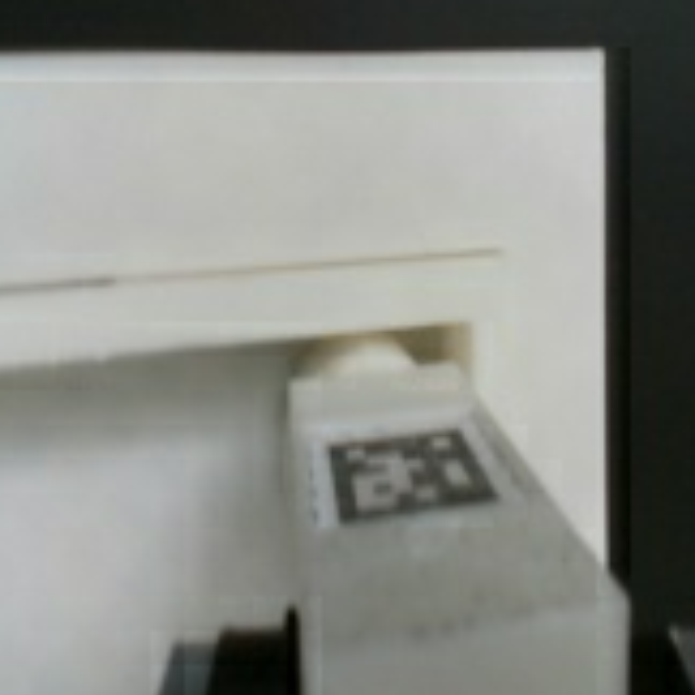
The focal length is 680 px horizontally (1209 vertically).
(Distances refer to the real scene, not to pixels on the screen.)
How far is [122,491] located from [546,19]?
10.6cm

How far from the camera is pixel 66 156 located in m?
0.111

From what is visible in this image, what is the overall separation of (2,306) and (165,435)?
38 mm

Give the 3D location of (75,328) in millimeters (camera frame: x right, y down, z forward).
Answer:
(-44, -2, 113)

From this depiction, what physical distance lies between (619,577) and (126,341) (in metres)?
0.116

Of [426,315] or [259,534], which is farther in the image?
[259,534]

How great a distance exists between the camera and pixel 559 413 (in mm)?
124

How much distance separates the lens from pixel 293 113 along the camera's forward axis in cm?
11.4

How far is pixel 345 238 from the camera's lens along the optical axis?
0.117 metres

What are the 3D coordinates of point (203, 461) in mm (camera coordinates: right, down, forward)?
(-30, 13, 144)

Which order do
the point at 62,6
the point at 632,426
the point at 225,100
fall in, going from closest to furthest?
the point at 225,100 → the point at 62,6 → the point at 632,426

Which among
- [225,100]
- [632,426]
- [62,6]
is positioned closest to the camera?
[225,100]

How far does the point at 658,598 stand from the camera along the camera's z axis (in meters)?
0.162

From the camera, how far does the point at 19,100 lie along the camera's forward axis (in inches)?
4.32

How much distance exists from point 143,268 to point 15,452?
46 millimetres

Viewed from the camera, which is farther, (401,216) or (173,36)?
(173,36)

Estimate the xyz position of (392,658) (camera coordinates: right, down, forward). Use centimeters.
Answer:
(0.4, 1.6, 6.1)

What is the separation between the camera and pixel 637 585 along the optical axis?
6.32 inches

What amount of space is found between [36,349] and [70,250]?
0.010 m

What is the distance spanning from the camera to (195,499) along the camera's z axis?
14.4cm

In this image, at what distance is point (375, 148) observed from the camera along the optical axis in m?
0.116

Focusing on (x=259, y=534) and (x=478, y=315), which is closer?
(x=478, y=315)
